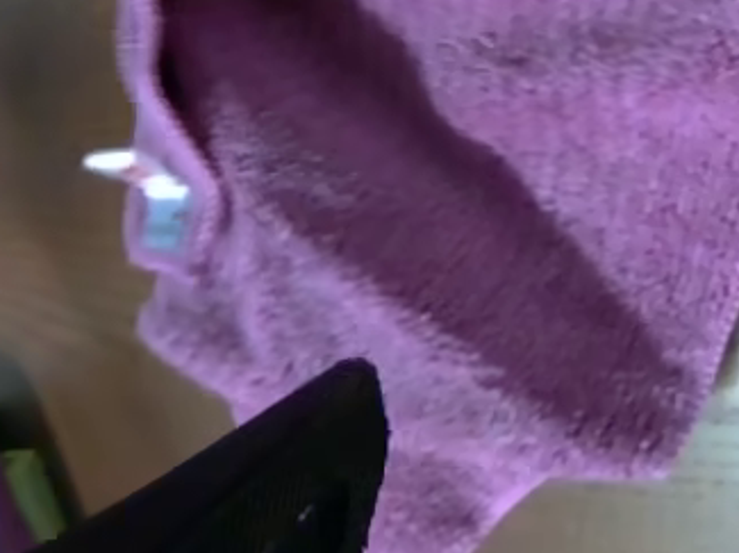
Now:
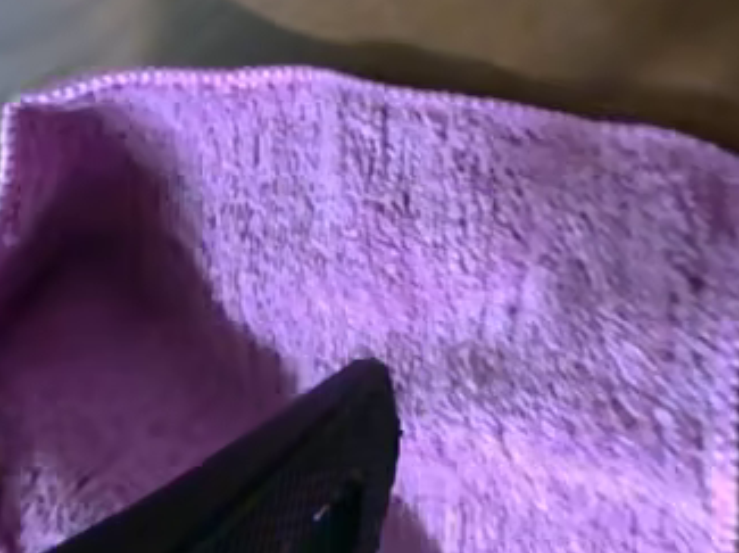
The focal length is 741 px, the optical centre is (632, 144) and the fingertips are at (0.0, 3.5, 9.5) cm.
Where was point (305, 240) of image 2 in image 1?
out of view
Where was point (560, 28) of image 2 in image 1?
out of view
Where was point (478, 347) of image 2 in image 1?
[598, 23]
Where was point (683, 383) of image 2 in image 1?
out of view
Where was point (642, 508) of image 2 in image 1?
[717, 144]
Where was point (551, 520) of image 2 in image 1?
[637, 162]
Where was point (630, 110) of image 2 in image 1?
out of view
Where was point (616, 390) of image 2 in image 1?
[726, 35]
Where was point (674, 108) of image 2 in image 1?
out of view
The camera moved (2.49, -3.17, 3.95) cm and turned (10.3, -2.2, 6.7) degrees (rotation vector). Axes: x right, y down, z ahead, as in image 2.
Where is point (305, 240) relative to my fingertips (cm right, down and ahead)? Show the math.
In image 1: out of view, so can't triangulate
Estimated depth: about 14.7 cm
Right of the camera = (x - centre x) * depth / focal length = (305 - 632) * 14.7 / 741 = -6.5 cm
Down from the camera = (y - centre y) * depth / focal length = (240 - 144) * 14.7 / 741 = 1.9 cm
From the fingertips = (right, down, depth) - fingertips = (-6.5, 1.9, 14.7) - (0.0, 3.5, 9.5) = (-6.5, -1.6, 5.2) cm
Between the fingers? no
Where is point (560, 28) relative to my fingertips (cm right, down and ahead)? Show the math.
In image 1: out of view, so can't triangulate
Estimated depth: about 11.5 cm
Right of the camera = (x - centre x) * depth / focal length = (560 - 632) * 11.5 / 741 = -1.1 cm
Down from the camera = (y - centre y) * depth / focal length = (28 - 144) * 11.5 / 741 = -1.8 cm
From the fingertips = (right, down, depth) - fingertips = (-1.1, -1.8, 11.5) - (0.0, 3.5, 9.5) = (-1.1, -5.3, 2.0) cm
Between the fingers? no
